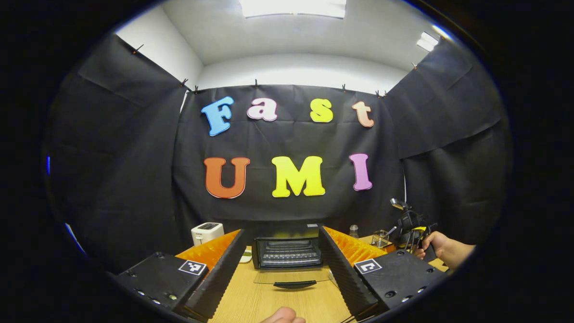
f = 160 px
Question: Find the distance between the black electric oven @ <287, 251> and the camera. Reply in plain English.
Answer: From where the picture was taken, the black electric oven @ <287, 251> is about 59.1 cm away.

Question: Is pixel <253, 163> set back farther from the camera than pixel <335, 251>? Return a boolean.
Answer: true

Question: Checking: how far is pixel <156, 204> from my camera right now? Reply in plain English.
Answer: The distance from the camera to pixel <156, 204> is 61.3 cm.

Question: What is the true 3D distance from pixel <253, 163> to the black electric oven @ <287, 251>? Reply in plain English.
Answer: The black electric oven @ <287, 251> lies at a distance from pixel <253, 163> of about 61.8 cm.

Question: Which is nearer in depth, pixel <225, 253> or pixel <292, 91>? Reply in plain English.
Answer: From the camera's viewpoint, the closer of pixel <225, 253> and pixel <292, 91> is pixel <225, 253>.

